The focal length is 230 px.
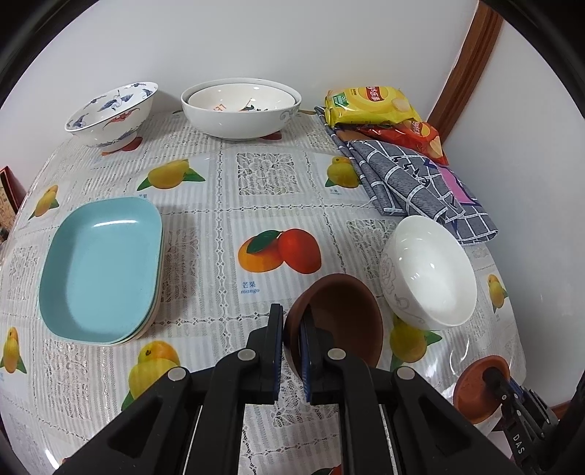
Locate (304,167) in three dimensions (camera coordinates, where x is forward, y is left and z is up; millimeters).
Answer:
(299, -21, 122)

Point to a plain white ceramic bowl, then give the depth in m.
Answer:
(430, 270), 0.228 m

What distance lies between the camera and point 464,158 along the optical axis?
16.98 inches

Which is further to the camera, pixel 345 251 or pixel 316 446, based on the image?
pixel 345 251

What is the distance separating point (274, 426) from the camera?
0.461 feet

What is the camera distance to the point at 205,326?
6.84 inches

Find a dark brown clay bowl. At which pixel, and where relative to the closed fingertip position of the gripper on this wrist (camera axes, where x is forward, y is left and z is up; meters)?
(342, 322), offset (-0.001, -0.032, -0.006)

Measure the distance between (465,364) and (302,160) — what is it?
0.356 metres

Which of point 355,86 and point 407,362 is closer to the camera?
point 407,362

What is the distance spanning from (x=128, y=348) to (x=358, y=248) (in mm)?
256

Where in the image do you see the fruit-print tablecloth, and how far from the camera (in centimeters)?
(263, 182), 27.2 centimeters

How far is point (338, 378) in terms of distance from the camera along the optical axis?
67mm

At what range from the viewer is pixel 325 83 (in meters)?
0.380

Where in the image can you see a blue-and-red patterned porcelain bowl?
(113, 113)

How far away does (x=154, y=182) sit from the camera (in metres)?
0.232

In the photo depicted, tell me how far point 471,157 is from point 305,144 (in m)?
0.469

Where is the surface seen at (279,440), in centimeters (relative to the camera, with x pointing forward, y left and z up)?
(13.4, 0.8, -14.9)

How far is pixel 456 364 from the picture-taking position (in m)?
0.190

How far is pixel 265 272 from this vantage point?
0.691 feet

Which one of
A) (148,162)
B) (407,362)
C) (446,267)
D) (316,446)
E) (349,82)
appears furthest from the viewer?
(349,82)

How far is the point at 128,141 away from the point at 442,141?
0.766 m
